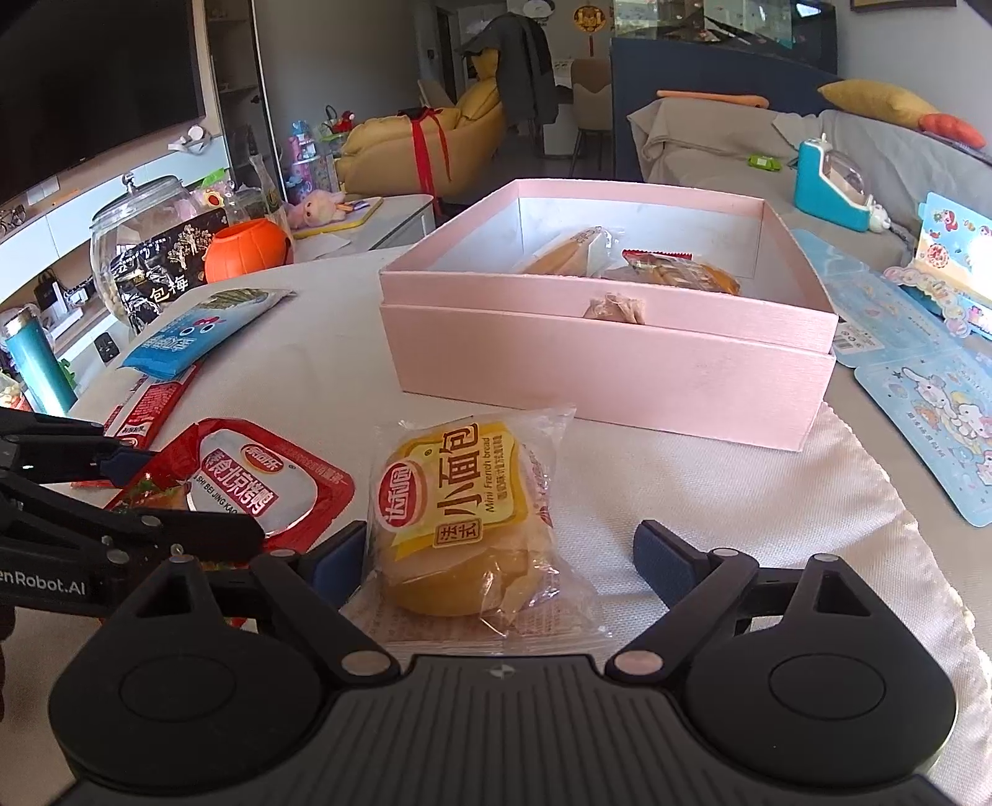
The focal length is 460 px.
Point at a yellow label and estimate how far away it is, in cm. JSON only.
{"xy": [465, 521], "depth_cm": 12.4}
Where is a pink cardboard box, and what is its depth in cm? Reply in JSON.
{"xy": [620, 366], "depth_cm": 18.2}
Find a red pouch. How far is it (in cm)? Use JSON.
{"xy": [261, 478], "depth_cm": 17.5}
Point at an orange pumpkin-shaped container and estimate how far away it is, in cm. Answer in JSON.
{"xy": [247, 248], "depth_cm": 58.8}
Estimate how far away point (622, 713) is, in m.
0.046
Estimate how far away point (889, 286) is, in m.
0.456
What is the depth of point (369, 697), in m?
0.048
